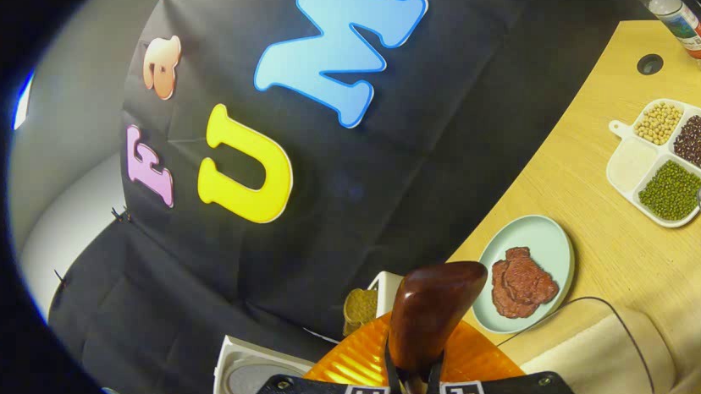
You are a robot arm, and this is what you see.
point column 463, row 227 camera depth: 60cm
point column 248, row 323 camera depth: 77cm
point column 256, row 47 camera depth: 53cm
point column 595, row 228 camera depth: 25cm
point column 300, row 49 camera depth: 51cm
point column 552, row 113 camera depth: 42cm
